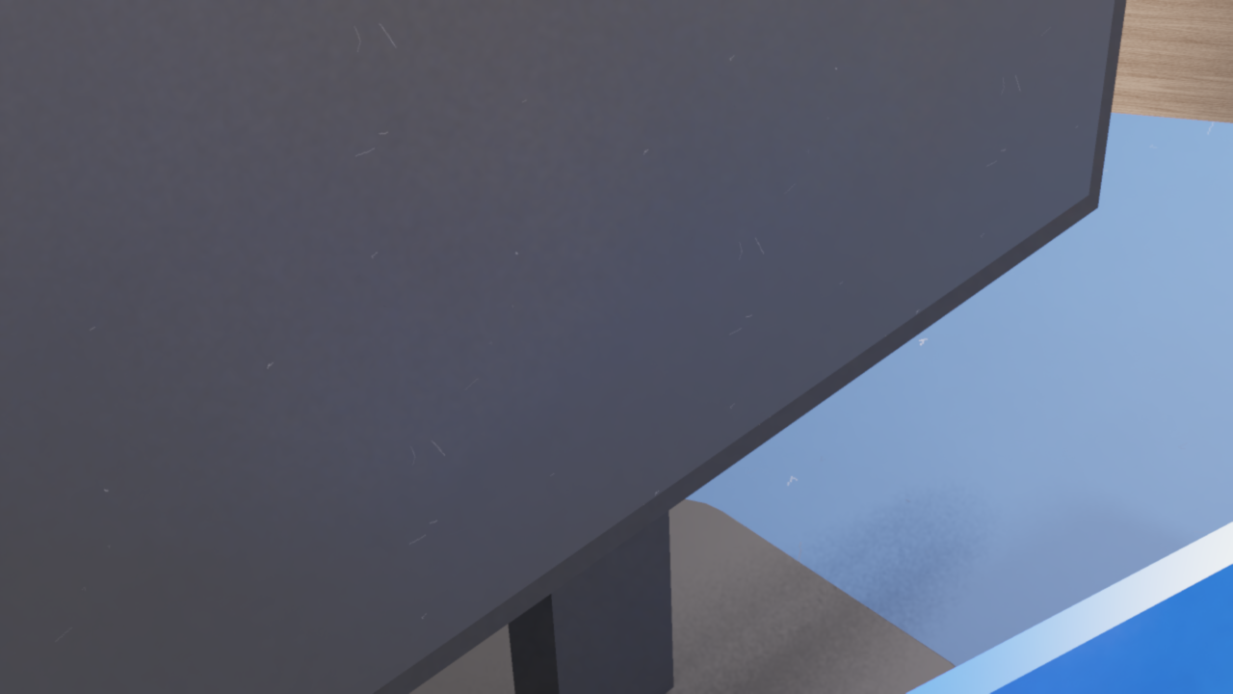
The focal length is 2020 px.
### pixel [1089, 689] vs pixel [164, 204], which is further away
pixel [1089, 689]

### pixel [695, 339] vs pixel [1126, 41], which is further away
pixel [1126, 41]

### pixel [1101, 577] vs pixel [439, 67], which is further away
pixel [1101, 577]

